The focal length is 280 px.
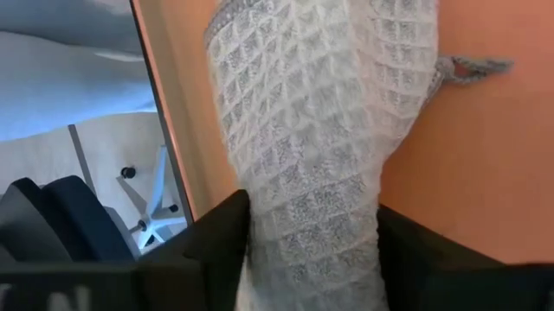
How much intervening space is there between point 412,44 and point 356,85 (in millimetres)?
29

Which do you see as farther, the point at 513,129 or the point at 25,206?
the point at 25,206

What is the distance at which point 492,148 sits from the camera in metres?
0.11

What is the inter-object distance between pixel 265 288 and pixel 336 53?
8.1cm

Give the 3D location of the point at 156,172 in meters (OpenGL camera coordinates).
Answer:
(-0.464, -0.060, -1.059)

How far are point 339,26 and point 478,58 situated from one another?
63 millimetres

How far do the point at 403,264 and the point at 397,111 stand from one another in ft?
0.16

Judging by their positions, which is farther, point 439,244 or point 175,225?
point 175,225

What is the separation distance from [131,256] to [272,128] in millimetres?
962

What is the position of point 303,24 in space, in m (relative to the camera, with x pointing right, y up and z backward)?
(0.008, 0.040, -0.083)

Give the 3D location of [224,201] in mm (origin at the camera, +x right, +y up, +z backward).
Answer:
(-17, -14, -89)

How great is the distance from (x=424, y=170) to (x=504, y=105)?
0.04 m

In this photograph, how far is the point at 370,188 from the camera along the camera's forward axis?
84 millimetres

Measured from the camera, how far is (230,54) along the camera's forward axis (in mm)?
98

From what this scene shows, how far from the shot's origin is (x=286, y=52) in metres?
0.09

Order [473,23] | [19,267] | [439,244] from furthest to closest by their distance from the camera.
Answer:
[473,23], [439,244], [19,267]

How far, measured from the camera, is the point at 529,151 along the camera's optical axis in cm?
10.4

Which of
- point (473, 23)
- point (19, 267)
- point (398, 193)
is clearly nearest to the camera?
point (19, 267)

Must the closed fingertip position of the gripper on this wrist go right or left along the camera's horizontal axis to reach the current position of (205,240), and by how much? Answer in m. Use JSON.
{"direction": "left", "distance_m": 0.027}

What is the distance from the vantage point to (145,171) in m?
1.14

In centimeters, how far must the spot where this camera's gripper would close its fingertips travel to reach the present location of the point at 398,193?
4.9

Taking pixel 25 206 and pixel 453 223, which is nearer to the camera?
pixel 453 223

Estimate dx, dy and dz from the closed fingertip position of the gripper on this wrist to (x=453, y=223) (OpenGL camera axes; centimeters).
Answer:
(6.6, -1.1, -1.2)

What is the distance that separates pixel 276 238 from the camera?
3.61 inches

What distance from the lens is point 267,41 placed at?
0.09 m

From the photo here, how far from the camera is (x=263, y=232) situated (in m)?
0.09

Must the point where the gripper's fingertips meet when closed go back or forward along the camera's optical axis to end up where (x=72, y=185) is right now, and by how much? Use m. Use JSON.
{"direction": "forward", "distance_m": 0.734}
